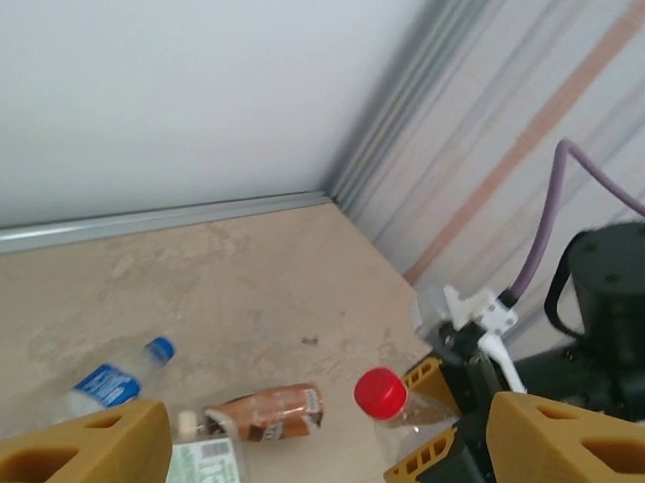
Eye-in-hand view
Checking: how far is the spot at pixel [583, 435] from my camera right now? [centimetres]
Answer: 6.9
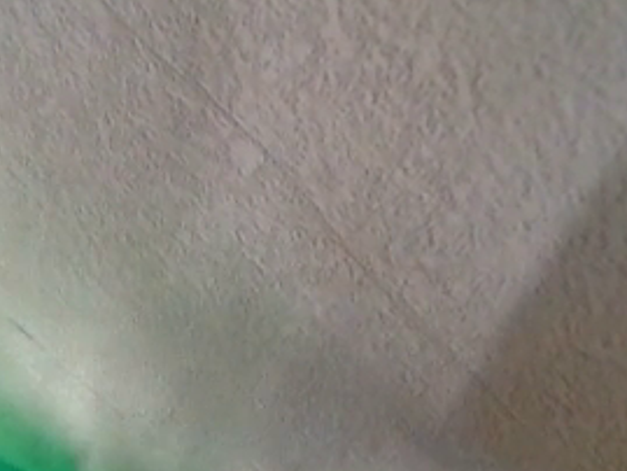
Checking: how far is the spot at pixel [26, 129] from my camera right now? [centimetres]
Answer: 8.3
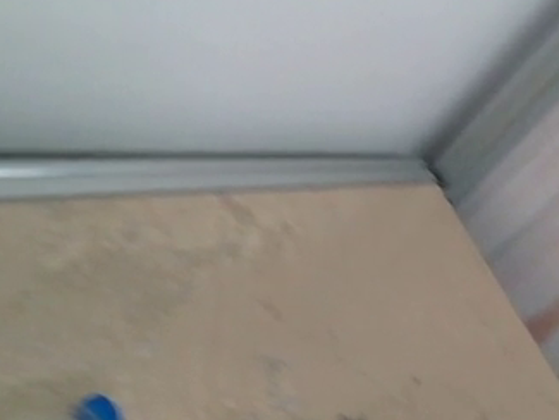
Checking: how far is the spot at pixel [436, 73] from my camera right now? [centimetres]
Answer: 86.0
